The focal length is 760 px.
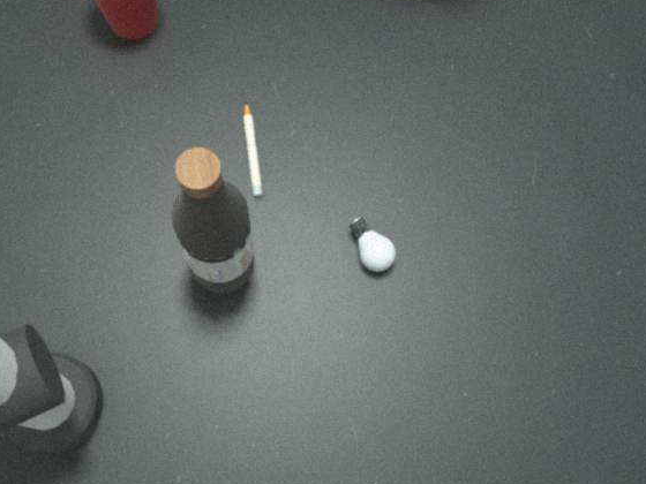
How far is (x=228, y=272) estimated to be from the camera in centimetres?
65.5

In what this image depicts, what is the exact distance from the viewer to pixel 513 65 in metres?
0.807

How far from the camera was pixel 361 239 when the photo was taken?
716 millimetres

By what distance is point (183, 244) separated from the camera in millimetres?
598

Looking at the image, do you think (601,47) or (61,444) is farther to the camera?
(601,47)

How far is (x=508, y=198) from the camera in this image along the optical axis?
76.2 centimetres

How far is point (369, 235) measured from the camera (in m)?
0.714

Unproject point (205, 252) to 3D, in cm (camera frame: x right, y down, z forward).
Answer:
(-9.1, 0.8, 59.2)

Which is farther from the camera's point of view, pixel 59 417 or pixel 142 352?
pixel 142 352

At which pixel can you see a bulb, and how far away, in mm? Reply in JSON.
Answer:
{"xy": [373, 247], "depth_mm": 705}

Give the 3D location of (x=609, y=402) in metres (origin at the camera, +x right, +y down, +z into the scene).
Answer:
(0.264, 0.148, 0.707)

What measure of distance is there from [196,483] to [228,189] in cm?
27.1

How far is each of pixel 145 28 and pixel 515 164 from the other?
1.319ft

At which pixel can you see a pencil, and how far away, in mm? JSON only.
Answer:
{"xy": [252, 152], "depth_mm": 753}

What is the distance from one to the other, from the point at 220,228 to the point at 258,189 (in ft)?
0.584

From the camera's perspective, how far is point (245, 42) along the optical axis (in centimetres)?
79.9

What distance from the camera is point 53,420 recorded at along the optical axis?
0.618m

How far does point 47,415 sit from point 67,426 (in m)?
0.050

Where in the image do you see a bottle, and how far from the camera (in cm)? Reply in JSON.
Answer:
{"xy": [212, 222], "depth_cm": 56.0}
